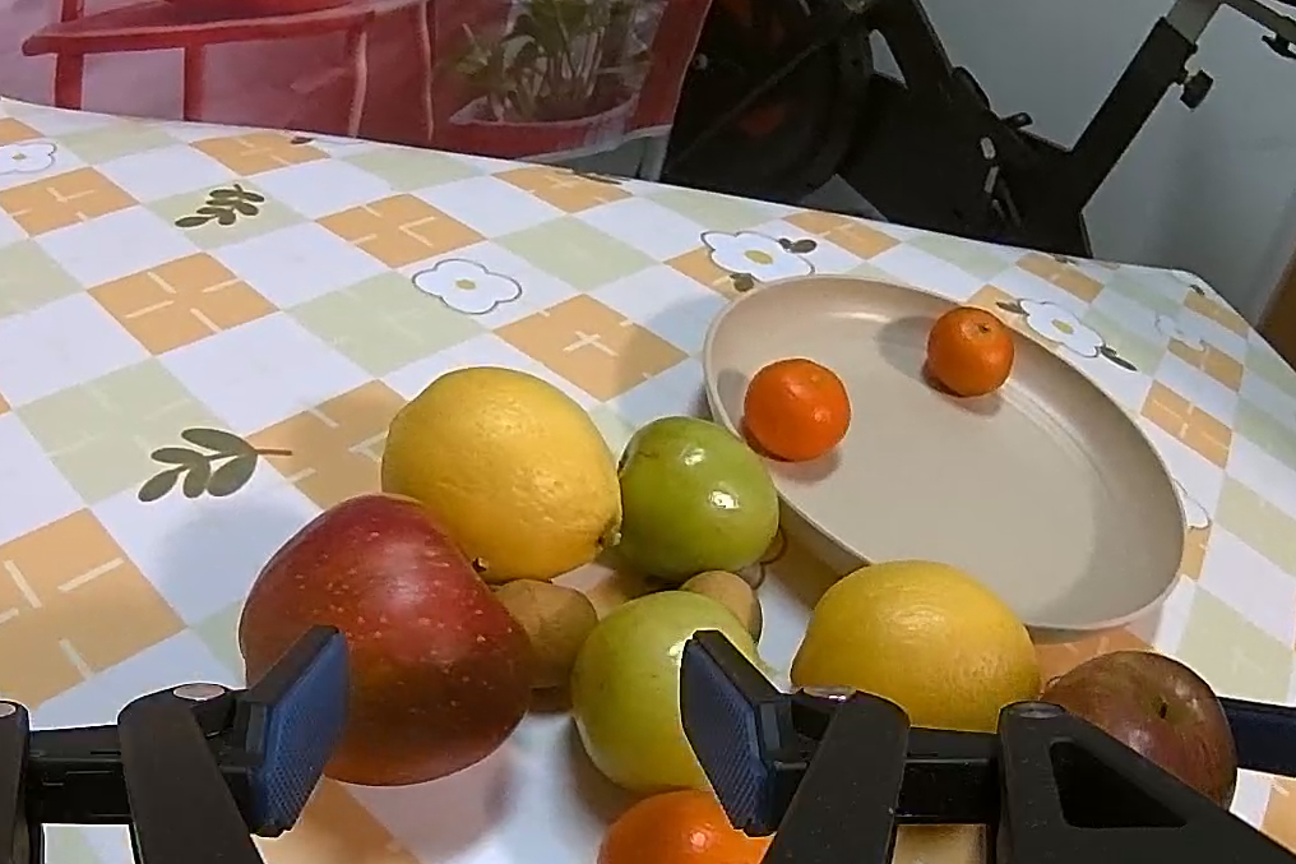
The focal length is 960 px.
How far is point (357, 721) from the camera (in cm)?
17.8
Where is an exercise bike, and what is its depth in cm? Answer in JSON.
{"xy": [787, 105], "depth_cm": 135.4}
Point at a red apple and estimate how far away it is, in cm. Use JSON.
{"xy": [440, 664], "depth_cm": 18.2}
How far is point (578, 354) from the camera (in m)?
0.36
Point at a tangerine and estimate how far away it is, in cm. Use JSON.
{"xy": [795, 410], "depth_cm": 31.2}
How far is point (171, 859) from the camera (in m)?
0.07
